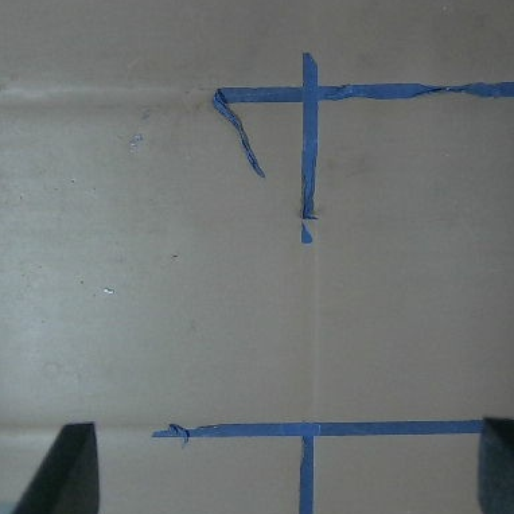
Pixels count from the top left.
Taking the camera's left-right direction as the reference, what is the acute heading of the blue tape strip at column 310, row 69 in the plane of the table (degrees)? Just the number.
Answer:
90
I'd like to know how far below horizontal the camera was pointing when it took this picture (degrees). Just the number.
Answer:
76
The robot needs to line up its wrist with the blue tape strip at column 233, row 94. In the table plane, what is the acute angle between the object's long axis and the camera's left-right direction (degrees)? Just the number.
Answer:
0
